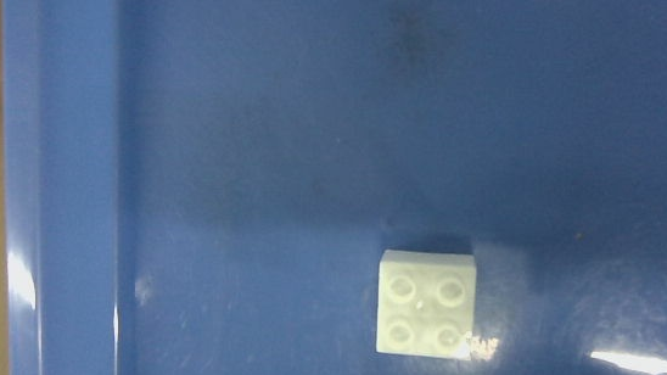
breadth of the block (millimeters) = 32
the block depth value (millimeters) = 193
